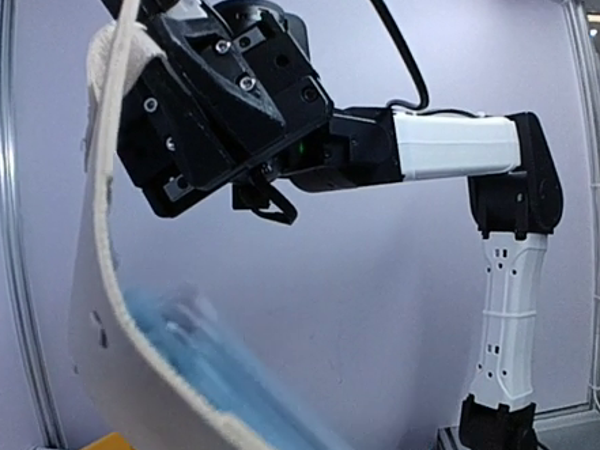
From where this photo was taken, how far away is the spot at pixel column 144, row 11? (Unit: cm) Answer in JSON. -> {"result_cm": 20.5}
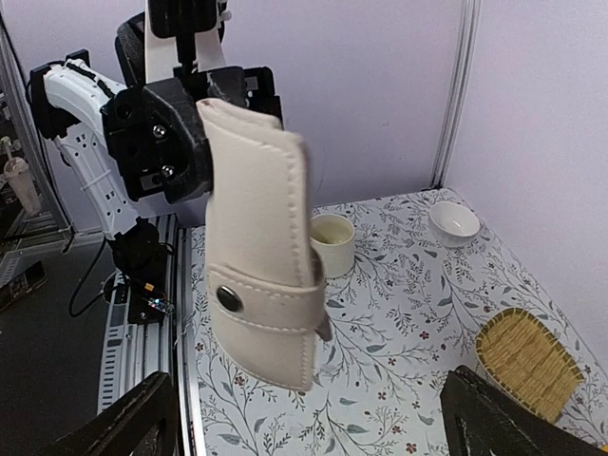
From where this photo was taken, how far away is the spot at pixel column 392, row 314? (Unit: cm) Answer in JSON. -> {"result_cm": 54.3}
